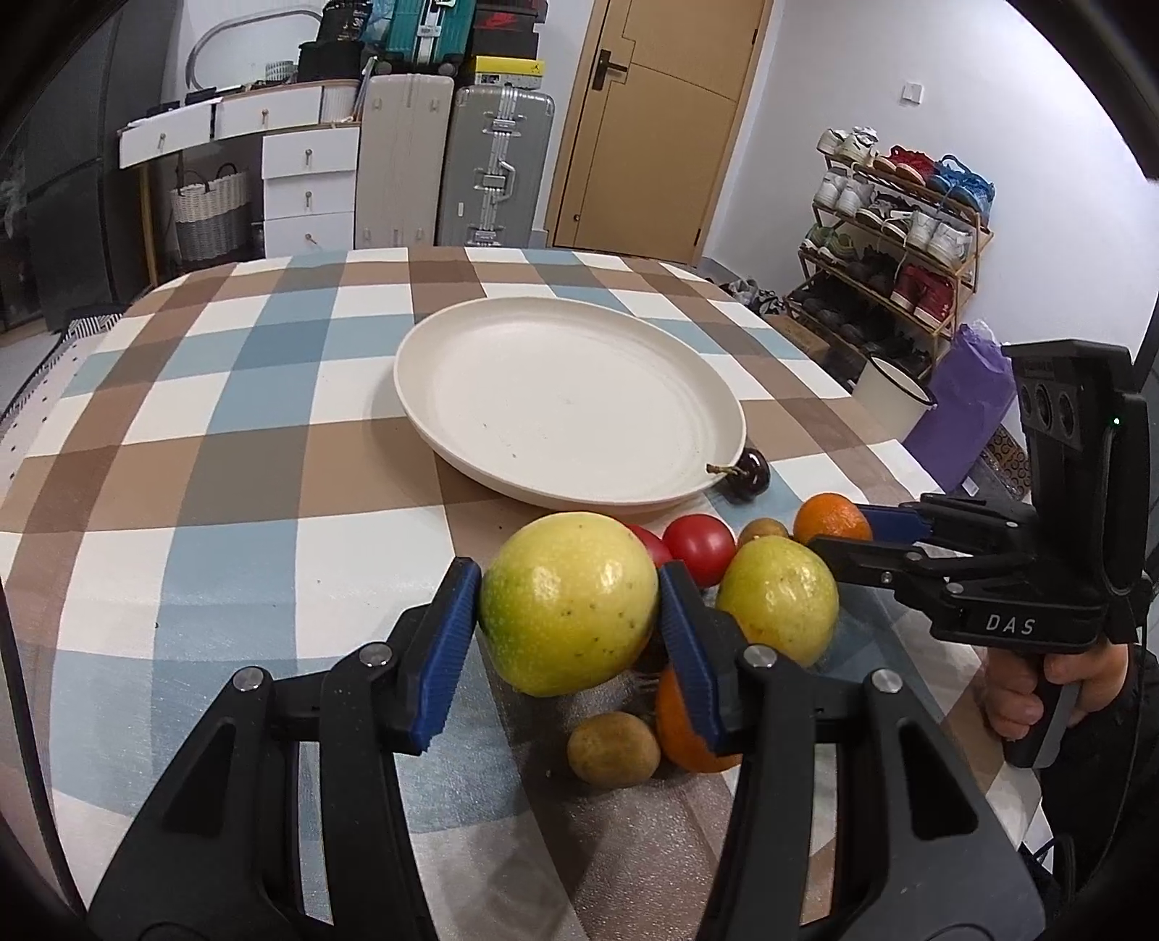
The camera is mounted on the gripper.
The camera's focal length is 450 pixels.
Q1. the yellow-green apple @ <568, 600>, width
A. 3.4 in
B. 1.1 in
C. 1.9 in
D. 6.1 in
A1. C

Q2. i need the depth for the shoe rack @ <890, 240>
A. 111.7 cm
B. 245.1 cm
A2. A

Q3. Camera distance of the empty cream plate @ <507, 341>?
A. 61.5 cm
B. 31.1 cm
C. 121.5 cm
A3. B

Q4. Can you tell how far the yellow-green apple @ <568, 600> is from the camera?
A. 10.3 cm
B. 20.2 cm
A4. A

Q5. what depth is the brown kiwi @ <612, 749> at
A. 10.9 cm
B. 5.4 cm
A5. A

